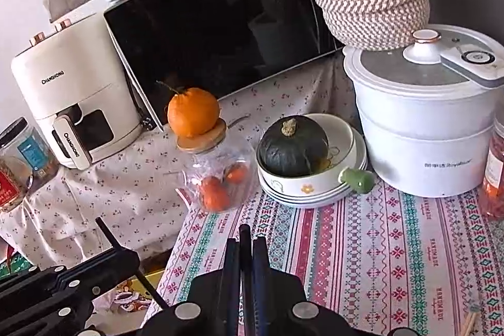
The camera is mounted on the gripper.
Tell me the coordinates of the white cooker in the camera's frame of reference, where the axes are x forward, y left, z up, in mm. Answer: (309, -198, 57)
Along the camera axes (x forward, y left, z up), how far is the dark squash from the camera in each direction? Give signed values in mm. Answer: (437, -65, 35)
